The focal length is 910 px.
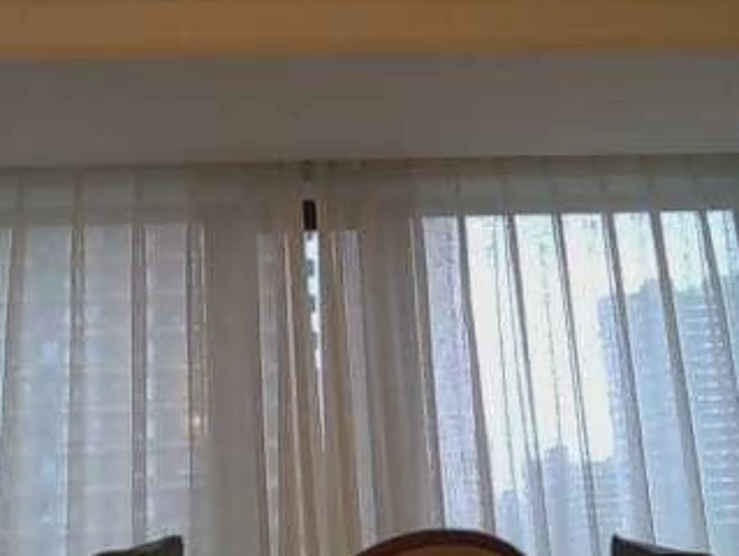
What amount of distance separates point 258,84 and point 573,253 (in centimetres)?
130.8

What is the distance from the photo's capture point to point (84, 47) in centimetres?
220.1

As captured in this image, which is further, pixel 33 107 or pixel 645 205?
pixel 645 205

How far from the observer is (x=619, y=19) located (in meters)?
2.333

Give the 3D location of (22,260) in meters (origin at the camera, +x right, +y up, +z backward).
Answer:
(-1.132, 0.055, -2.942)

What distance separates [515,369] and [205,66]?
1.410 meters

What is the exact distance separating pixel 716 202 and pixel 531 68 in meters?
1.213

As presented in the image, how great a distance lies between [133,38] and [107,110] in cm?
33.1

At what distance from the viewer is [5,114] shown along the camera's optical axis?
98.01 inches

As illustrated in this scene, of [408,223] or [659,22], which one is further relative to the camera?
[408,223]

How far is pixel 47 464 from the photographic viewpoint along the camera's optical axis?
108.19 inches

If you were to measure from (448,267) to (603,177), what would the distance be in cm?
65.8

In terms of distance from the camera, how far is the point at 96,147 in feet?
8.963

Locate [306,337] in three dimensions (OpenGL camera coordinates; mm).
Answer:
(-206, -197, -2970)

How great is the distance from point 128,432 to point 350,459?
70.5 centimetres

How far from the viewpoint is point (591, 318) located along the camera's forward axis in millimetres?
3074

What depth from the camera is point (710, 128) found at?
9.248ft

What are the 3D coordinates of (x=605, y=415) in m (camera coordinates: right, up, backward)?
(0.775, -0.456, -2.967)

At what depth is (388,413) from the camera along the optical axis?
9.592 feet

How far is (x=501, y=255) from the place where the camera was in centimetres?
312.4
